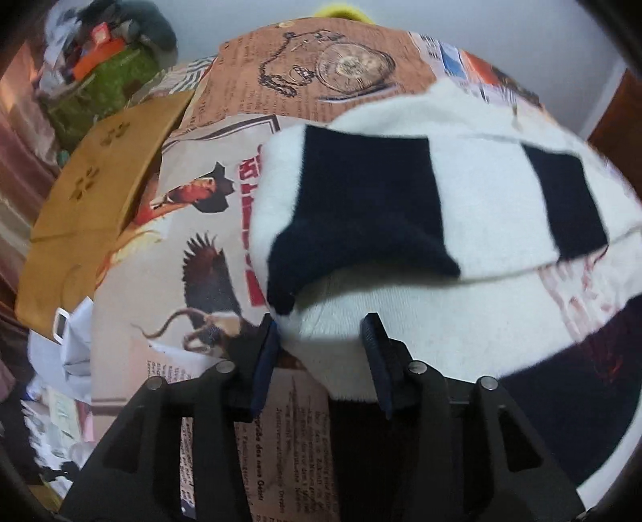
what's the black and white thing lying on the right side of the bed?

it looks like a knitted sweater with wide stripes.

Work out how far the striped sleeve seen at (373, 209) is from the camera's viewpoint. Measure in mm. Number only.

142

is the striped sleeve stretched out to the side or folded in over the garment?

folded in over it

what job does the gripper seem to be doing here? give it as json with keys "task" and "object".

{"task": "folding clothes", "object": "sweater"}

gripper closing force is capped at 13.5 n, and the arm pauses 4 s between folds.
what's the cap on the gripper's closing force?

the closing force is capped at 13.5 n.

